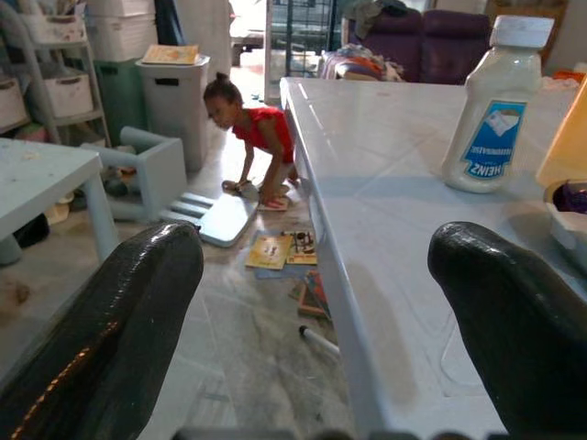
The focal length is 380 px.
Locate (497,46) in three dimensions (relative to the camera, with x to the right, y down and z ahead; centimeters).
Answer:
(15.6, -13.4, 28.4)

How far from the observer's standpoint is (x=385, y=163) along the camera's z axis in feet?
1.254

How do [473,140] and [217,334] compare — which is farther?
[217,334]

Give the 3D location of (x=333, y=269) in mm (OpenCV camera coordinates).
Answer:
(24, 32, 238)

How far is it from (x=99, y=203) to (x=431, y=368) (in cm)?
108.6

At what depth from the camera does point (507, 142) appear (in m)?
0.305

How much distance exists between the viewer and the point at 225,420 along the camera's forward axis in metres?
0.865

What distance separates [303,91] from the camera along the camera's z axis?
2.199 feet

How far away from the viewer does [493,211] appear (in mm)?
303

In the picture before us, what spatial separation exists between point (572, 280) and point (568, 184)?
90 mm

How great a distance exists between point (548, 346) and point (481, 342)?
19mm

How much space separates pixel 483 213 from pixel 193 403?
845 mm

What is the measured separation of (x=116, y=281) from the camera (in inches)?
2.54

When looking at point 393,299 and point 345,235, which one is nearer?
point 393,299

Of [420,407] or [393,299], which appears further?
[393,299]

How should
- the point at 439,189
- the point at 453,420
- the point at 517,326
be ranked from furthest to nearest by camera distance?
the point at 439,189 → the point at 453,420 → the point at 517,326

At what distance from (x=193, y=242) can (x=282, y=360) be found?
3.235 feet

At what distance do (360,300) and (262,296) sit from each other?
1030 mm

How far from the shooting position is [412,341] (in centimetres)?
18.2

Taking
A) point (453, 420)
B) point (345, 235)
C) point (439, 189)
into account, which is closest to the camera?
point (453, 420)

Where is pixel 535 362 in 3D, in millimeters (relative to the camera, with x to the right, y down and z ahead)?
(42, 25, 65)

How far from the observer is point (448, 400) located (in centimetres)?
15.7

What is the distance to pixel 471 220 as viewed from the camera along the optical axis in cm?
28.9
